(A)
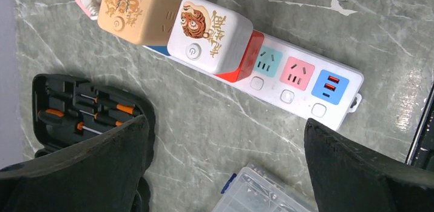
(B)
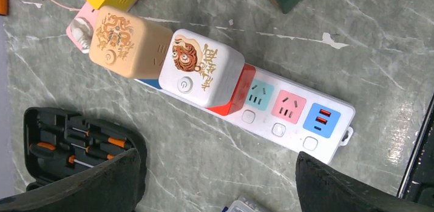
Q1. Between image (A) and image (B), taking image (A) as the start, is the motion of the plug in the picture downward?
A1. yes

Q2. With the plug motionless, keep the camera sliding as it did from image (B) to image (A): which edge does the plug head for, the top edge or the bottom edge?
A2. the top edge

